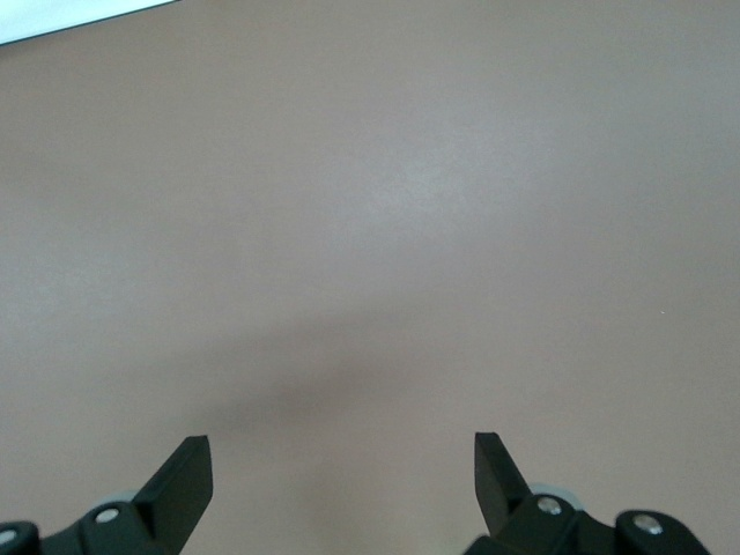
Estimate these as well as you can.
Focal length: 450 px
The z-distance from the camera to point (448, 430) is 65 centimetres.
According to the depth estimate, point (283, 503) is 66 centimetres from the camera.
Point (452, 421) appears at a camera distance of 65 centimetres.
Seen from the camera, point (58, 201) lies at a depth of 63 centimetres.
